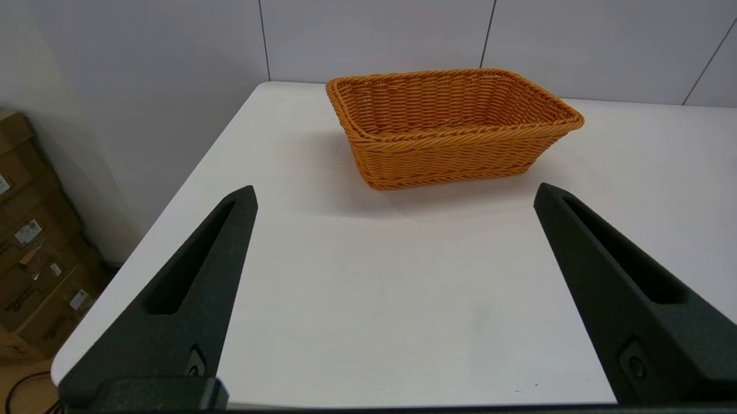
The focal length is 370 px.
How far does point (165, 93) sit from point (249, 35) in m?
0.222

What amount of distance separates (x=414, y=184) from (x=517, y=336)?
8.62 inches

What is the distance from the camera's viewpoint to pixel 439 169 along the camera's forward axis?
456 millimetres

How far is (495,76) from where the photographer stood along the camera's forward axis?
1.885ft

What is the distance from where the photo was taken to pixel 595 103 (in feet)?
2.362

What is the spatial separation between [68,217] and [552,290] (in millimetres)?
1216

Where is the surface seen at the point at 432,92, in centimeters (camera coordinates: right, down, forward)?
(8.9, -18.1, 56.4)

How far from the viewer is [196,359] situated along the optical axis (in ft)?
0.245

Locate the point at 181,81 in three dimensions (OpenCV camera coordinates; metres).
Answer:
(-0.372, -0.253, 0.713)

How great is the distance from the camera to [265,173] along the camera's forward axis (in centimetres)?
47.7

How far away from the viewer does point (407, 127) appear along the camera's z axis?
0.584 metres

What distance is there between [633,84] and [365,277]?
669mm

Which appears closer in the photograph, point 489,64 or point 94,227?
point 489,64

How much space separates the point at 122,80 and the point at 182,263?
82.3 centimetres

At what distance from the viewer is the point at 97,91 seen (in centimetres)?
74.1

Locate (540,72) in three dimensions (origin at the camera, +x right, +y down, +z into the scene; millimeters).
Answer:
(310, -261, 687)

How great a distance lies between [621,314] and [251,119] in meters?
0.580

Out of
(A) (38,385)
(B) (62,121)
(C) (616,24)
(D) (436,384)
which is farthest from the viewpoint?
(A) (38,385)

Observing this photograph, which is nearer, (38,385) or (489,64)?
(489,64)

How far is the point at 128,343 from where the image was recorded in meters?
0.066

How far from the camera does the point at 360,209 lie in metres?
0.437

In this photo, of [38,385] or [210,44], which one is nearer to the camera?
[210,44]

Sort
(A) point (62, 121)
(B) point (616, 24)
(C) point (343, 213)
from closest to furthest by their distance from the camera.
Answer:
(C) point (343, 213), (B) point (616, 24), (A) point (62, 121)
